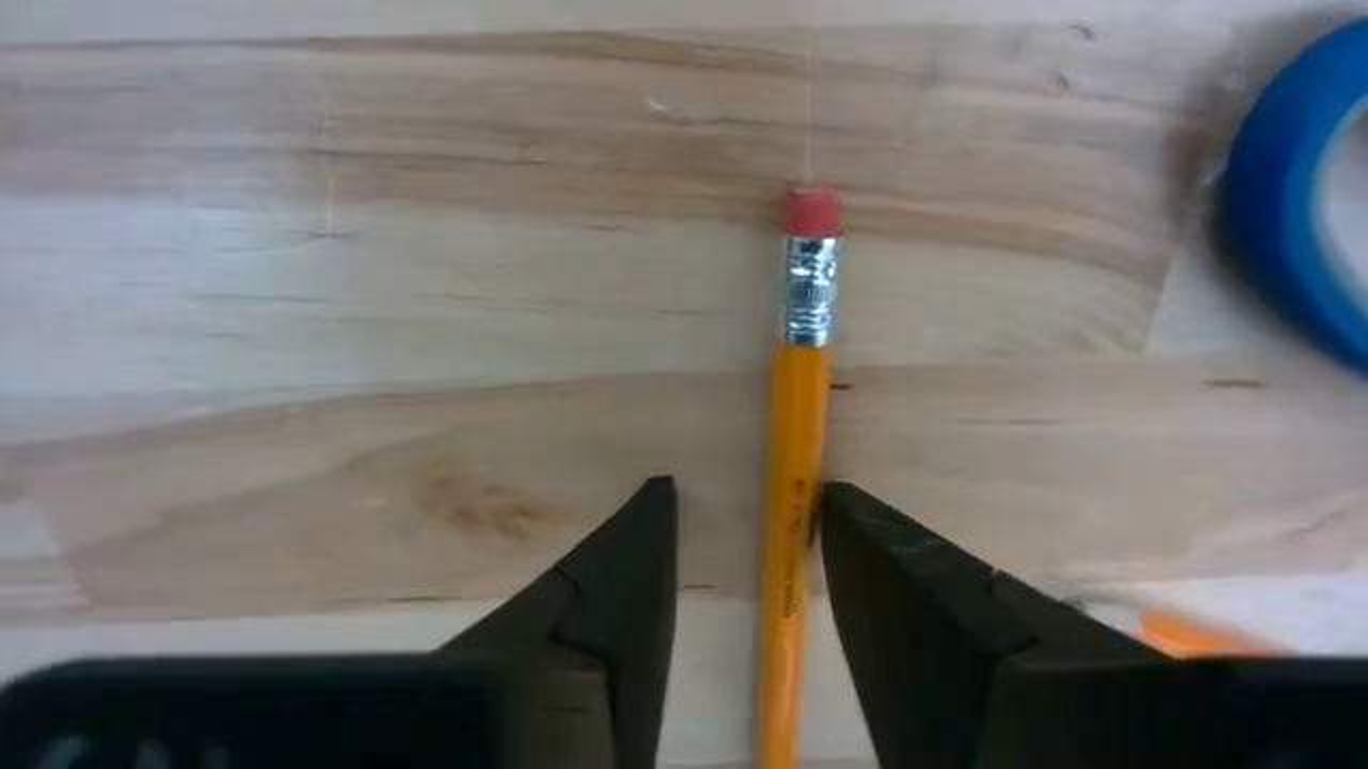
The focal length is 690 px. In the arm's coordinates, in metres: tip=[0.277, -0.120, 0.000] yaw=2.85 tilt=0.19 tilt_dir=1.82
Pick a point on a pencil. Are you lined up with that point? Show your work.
Pencil: pixel (800, 383)
Going straight down, the gripper lands at: (755, 513)
Gap right in the picture ≈ 0.005 m
Gap up in the picture ≈ 0.026 m
Picture right, in the arm's axes = (cos(yaw), sin(yaw)) = (cos(2.85), sin(2.85)) = (-0.958, 0.287)
Picture up, in the arm's axes = (-sin(yaw), cos(yaw)) = (-0.287, -0.958)
Move = gap right × picture right + gap up × picture up = 0.005 × (-0.958, 0.287) + 0.026 × (-0.287, -0.958) = (-0.012, -0.023) m
Goal = tip + move = (0.277, -0.120) + (-0.012, -0.023) = (0.265, -0.143) m
Length of the move = √((-0.012)² + (-0.023)²) = 0.026 m
Lined up (within 0.02 m)? 0.026 ≥ 0.02, so no
